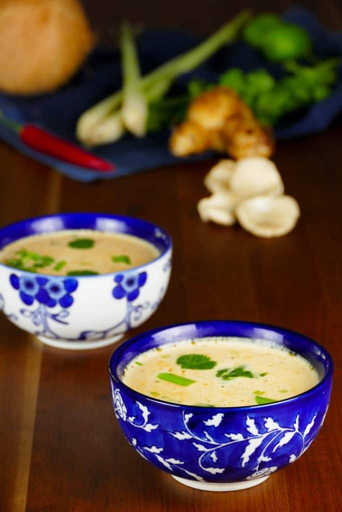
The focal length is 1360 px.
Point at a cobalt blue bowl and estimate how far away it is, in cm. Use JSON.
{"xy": [221, 428], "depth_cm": 68.5}
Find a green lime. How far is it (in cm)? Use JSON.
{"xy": [286, 43], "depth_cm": 142.9}
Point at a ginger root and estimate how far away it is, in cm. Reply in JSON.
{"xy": [221, 127], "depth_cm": 122.4}
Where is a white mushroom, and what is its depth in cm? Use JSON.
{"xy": [268, 215], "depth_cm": 107.5}
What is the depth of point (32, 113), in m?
1.336
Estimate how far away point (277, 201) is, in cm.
107.3
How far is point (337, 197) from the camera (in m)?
1.145
